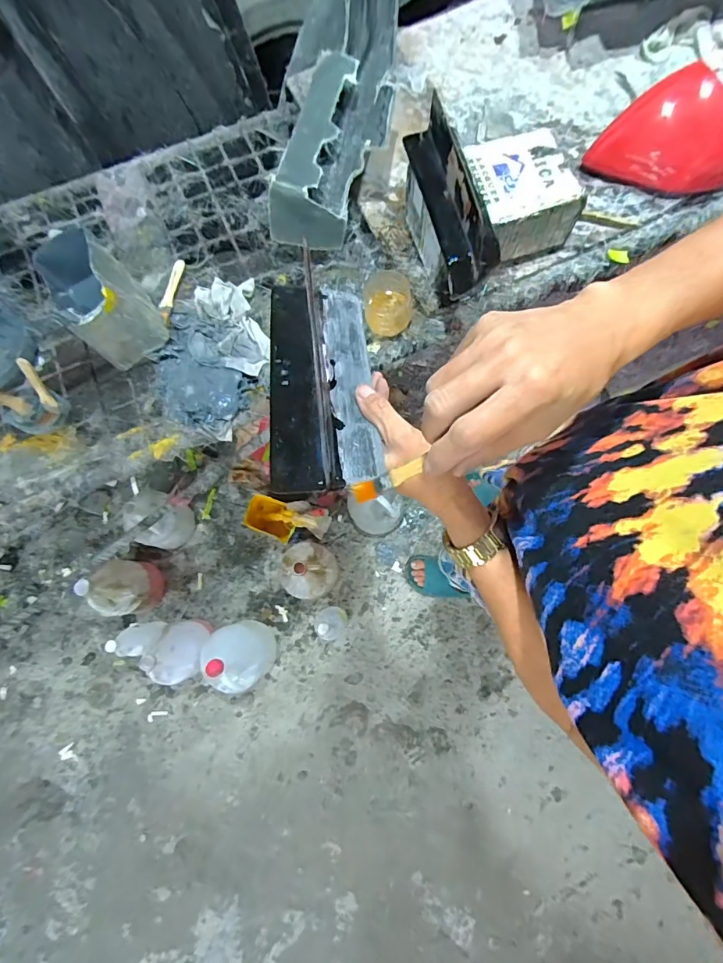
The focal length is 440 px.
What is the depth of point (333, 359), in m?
0.394
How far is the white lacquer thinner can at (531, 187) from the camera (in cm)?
73.4
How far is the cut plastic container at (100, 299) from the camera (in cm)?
71.0
